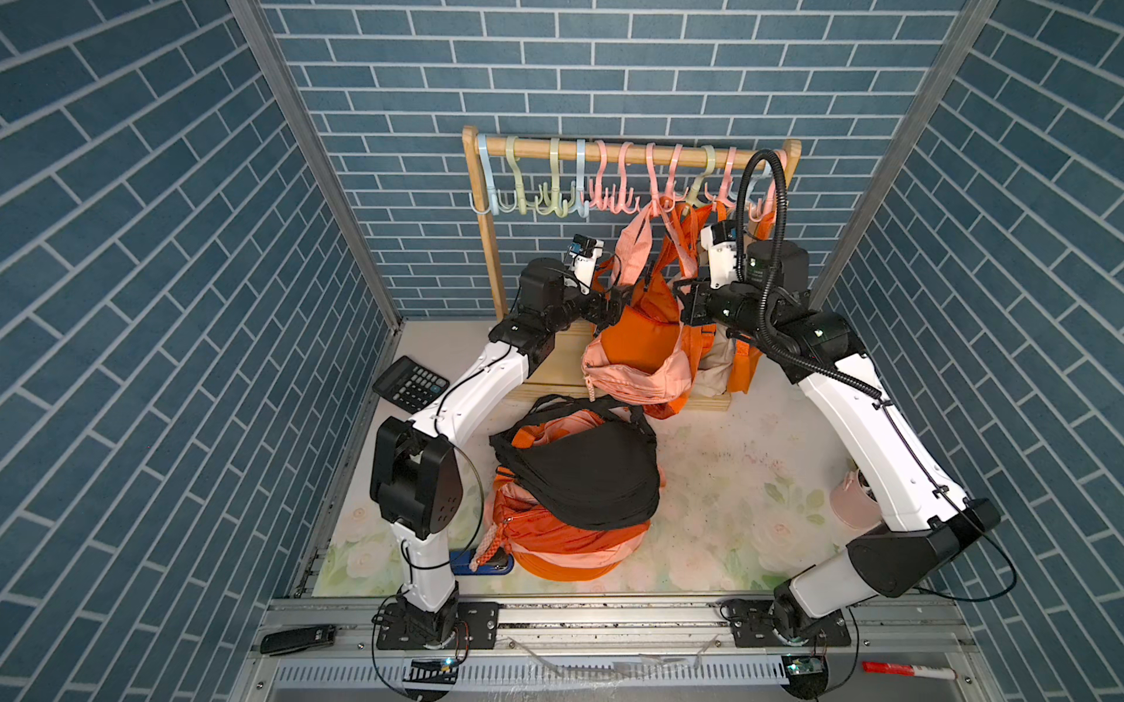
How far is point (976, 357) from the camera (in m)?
0.732
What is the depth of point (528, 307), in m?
0.648
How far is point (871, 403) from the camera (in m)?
0.452
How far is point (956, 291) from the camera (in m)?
0.771
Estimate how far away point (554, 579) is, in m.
0.802
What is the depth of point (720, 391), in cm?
96.8
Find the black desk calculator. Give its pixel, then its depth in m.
(405, 384), 1.057 m
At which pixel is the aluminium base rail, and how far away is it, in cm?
(919, 651), 76.7 cm
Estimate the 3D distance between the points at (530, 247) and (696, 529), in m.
0.750
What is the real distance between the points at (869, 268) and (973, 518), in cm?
75.5
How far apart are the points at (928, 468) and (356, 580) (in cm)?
91.1
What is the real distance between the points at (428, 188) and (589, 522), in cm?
77.9
